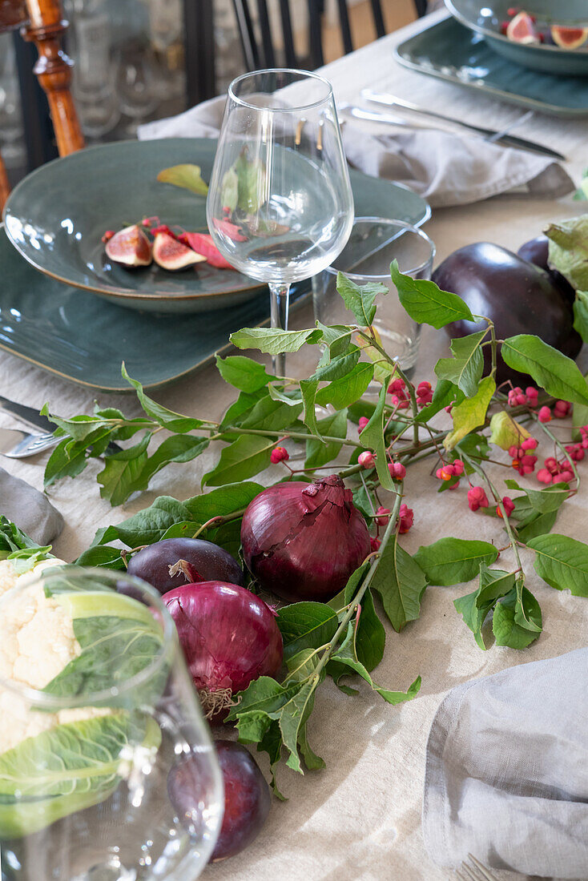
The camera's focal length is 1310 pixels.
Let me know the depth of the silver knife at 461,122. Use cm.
118.3 centimeters

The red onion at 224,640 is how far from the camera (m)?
0.628 meters

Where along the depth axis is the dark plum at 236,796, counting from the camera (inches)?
23.8 inches

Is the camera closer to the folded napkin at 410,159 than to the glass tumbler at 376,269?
no

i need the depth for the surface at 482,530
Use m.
0.773 meters

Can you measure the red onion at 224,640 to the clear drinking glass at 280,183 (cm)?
29.5 centimeters

